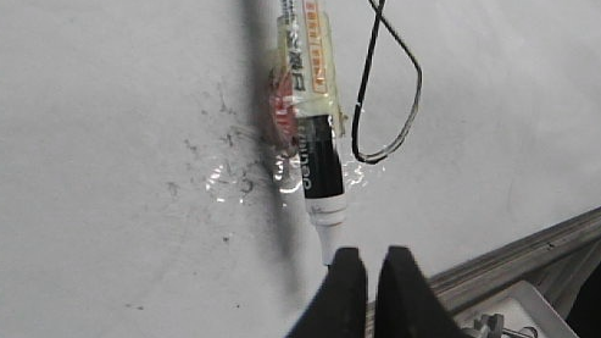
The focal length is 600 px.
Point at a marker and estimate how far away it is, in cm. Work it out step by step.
Pixel: (304, 25)
Opposite edges: (290, 73), (333, 68)
Size in the image = √((333 - 290)² + (73 - 68)²) = 43 px
True size ≈ 1.5 cm
Distance from the camera = focal length · true size / size in the image = 600 · 1.5 / 43 = 20.9 cm
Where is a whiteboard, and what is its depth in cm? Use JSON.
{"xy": [146, 269], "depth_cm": 18.1}
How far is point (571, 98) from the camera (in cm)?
40.6
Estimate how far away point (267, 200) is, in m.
0.215
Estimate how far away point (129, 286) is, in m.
0.177
